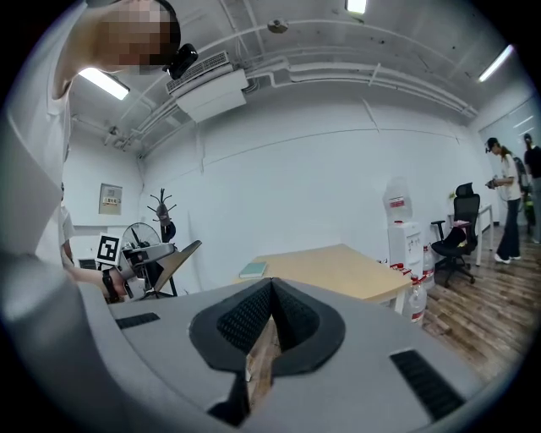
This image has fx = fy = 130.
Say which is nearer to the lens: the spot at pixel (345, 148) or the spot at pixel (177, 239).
The spot at pixel (345, 148).

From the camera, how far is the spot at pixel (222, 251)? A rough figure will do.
About 1.6 meters.

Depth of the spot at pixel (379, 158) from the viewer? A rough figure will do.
About 1.3 meters.

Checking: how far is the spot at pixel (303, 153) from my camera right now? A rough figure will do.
About 1.5 meters.

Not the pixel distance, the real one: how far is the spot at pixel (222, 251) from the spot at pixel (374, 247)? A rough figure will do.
About 1.9 meters.

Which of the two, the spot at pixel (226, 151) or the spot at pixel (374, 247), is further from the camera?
The spot at pixel (226, 151).

